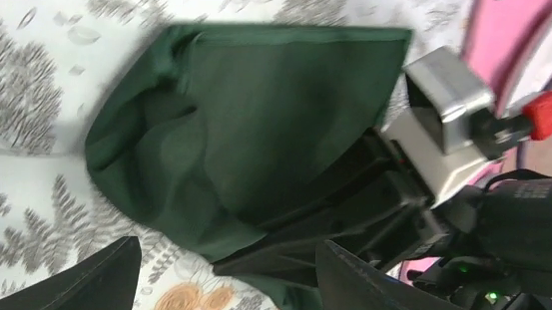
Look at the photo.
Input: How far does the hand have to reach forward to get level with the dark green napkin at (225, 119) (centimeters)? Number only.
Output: 9.5
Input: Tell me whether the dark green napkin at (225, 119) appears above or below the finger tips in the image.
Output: above
